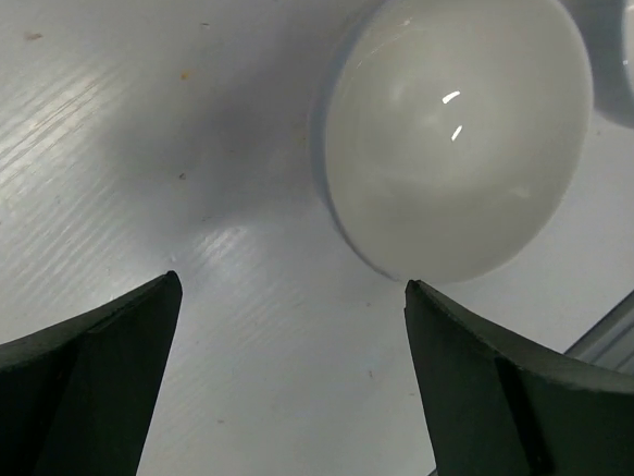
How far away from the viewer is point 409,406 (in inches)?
11.38

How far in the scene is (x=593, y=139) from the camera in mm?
263

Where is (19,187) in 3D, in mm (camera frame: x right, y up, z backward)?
(-123, 21, -172)

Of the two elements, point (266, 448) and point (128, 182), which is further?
point (266, 448)

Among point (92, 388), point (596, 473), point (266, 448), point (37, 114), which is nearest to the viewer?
point (596, 473)

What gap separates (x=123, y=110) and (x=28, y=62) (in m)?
0.04

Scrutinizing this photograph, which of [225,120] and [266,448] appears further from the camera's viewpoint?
[266,448]

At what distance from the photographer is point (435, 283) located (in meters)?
0.18

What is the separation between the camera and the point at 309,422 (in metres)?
0.26

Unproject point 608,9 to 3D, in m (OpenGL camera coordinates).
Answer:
(0.116, 0.091, -0.169)

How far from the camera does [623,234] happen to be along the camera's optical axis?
302 mm

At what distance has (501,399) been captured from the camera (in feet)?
0.25

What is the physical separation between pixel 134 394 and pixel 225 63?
0.14m

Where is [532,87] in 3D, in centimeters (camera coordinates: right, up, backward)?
(9.1, 6.4, -18.0)

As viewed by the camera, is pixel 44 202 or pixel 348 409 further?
pixel 348 409

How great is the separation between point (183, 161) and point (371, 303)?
0.13 meters

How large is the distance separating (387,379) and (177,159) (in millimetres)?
186

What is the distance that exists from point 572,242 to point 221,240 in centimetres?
23.3

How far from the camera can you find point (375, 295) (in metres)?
0.25

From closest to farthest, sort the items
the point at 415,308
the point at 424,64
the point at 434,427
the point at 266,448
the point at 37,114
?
the point at 434,427 → the point at 415,308 → the point at 37,114 → the point at 424,64 → the point at 266,448

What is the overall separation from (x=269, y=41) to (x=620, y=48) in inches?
5.62

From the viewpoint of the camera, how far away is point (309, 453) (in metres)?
0.27

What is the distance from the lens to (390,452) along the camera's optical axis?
0.978 ft
